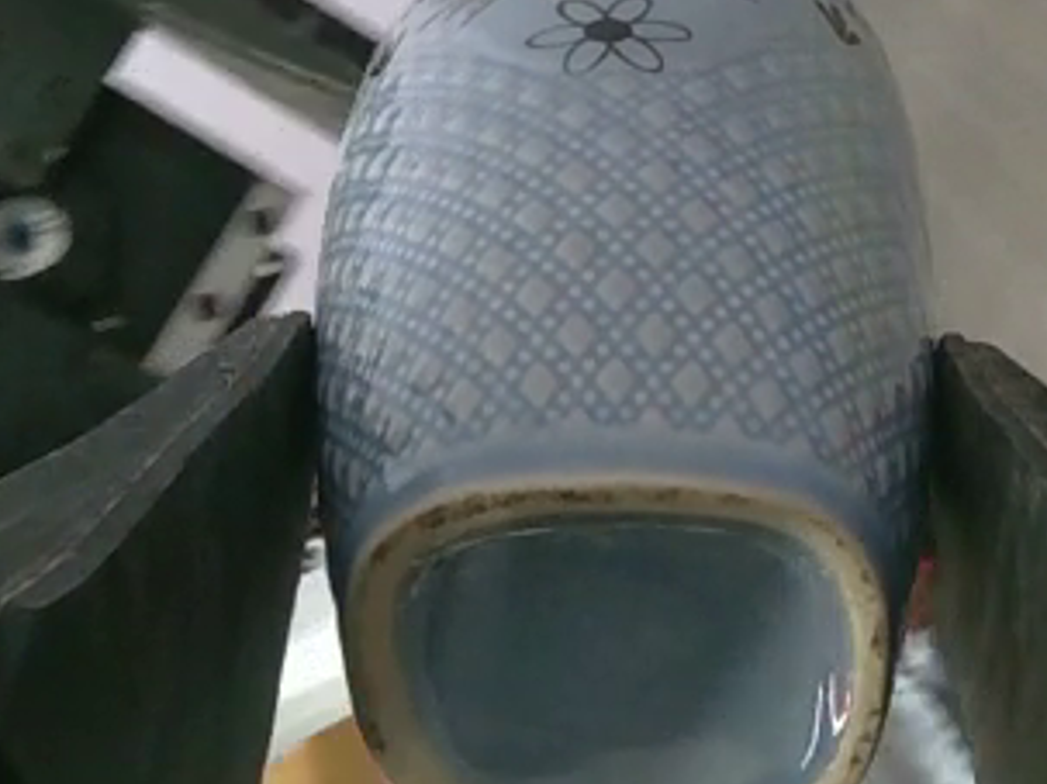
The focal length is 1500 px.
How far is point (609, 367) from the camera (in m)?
0.11
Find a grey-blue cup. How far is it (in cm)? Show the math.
Location: (627, 226)
Endpoints: (319, 378), (927, 378)
Size in the image = 927 - 319 = 608 px
True size ≈ 5.2 cm
Distance from the camera = focal length × true size / size in the image = 1500 × 5.2 / 608 = 12.8 cm
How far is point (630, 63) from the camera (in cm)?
13.1
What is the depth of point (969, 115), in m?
0.62
